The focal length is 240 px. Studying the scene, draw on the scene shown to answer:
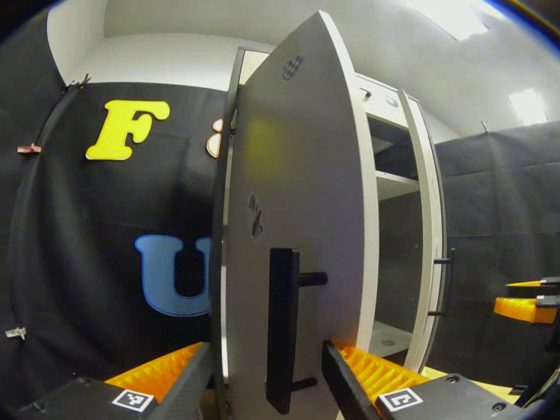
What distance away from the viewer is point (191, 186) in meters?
0.812

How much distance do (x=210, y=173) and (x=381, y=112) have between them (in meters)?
0.626

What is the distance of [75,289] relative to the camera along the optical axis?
533mm

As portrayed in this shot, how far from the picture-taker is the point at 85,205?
60.5cm

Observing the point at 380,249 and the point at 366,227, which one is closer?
the point at 366,227

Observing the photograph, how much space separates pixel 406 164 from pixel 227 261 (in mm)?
577

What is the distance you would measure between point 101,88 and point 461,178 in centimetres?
187.1

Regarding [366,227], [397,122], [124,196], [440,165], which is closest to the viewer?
[366,227]

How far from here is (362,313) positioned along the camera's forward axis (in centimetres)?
13.0

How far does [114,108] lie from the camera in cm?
68.3

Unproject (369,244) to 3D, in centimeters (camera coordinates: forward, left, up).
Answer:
(14.0, -5.6, -2.4)

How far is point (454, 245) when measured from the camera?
1.074 metres

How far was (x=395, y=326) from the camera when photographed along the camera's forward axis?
564mm

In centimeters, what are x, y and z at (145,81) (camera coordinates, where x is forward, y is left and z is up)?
(76.6, 55.9, 64.9)

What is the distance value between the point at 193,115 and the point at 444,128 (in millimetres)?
2516

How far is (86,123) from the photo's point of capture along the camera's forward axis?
2.038 ft

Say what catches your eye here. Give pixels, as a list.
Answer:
- white ceiling (269, 5)

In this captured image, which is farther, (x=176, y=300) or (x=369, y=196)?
(x=176, y=300)
